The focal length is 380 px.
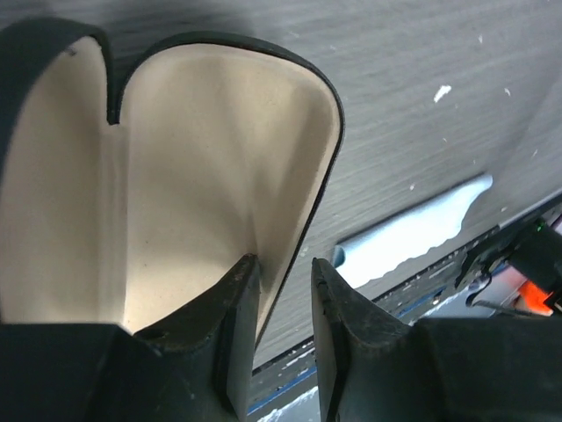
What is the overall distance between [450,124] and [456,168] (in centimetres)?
4.9

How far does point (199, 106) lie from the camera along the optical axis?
0.11 meters

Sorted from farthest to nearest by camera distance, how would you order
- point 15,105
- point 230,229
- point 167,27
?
point 230,229 > point 167,27 > point 15,105

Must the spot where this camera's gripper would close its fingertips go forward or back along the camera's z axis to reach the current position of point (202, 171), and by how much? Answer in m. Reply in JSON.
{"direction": "back", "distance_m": 0.022}

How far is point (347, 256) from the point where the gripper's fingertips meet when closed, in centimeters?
9.2

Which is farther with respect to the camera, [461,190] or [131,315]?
[461,190]

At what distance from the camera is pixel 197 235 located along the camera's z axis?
142 millimetres

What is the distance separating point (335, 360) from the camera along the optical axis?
6.5 centimetres

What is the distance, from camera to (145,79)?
101 millimetres

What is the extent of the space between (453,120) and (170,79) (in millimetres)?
158

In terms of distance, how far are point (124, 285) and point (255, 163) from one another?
0.217 ft

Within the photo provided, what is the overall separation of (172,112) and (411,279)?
29.3 centimetres

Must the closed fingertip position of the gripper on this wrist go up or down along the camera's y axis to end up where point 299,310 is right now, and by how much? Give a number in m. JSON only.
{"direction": "down", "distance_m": 0.048}

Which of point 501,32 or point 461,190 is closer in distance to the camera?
point 501,32

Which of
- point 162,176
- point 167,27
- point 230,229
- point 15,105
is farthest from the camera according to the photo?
point 230,229

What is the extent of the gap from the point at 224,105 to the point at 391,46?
0.235 feet

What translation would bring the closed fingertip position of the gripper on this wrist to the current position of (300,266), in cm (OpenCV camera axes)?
(1.0, 1.3, 6.5)

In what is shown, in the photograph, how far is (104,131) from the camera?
10.1 cm

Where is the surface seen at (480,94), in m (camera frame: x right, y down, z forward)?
(0.108, -0.063, 0.201)

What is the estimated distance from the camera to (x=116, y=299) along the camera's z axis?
0.14m

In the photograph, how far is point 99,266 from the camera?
12.3 cm

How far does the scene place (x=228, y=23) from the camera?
0.343ft

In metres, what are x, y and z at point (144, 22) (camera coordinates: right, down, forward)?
(-0.033, -0.046, 0.093)

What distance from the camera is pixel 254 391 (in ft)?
1.00

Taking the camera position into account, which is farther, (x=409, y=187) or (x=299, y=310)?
(x=299, y=310)

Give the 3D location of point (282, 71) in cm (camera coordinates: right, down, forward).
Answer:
(0.0, -4.3, 11.6)
